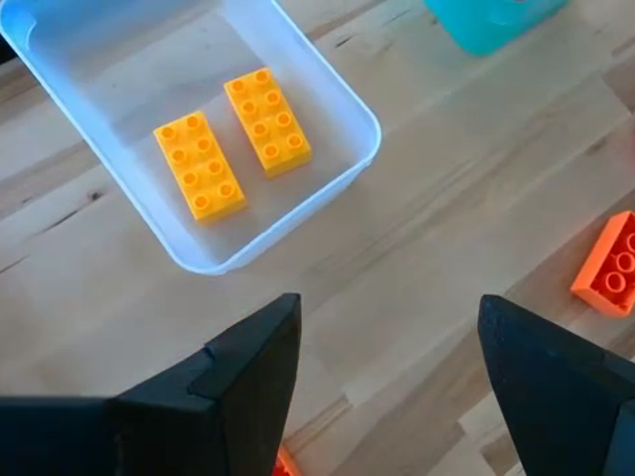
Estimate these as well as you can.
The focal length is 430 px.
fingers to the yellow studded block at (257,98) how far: My estimate: 21.1 cm.
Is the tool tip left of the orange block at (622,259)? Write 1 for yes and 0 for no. 1
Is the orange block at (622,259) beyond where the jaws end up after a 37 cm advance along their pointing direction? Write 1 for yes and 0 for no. 0
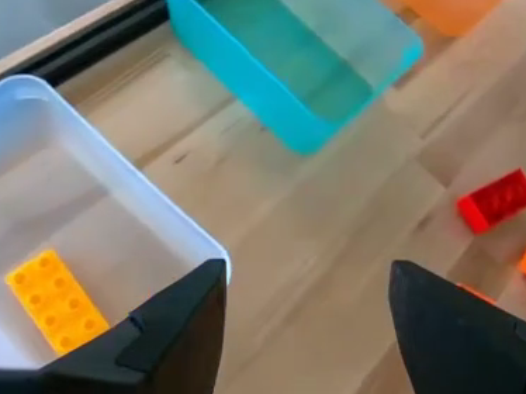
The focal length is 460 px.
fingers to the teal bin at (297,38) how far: My estimate: 35.8 cm.
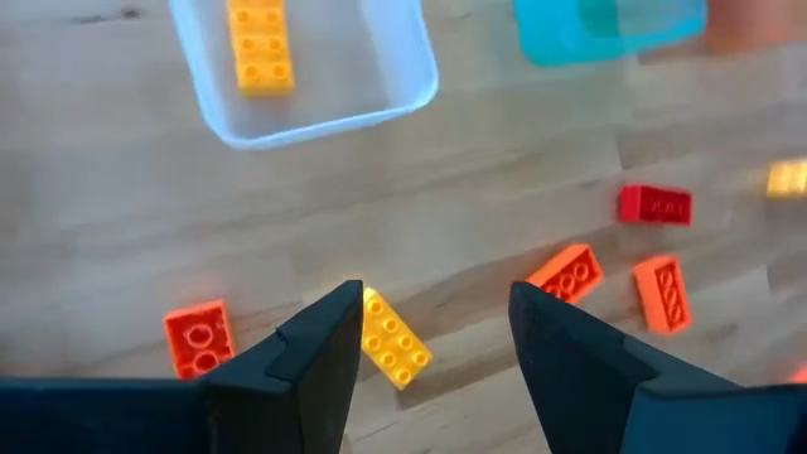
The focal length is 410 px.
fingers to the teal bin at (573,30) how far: My estimate: 25.2 cm.
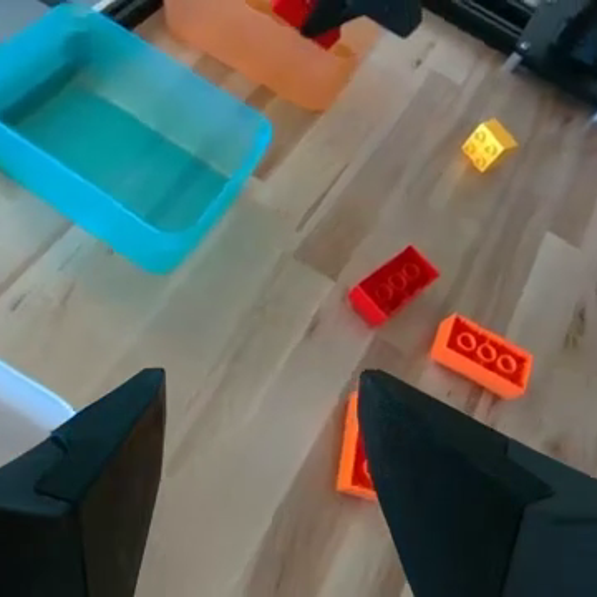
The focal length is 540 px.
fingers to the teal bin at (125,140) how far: My estimate: 36.4 cm.
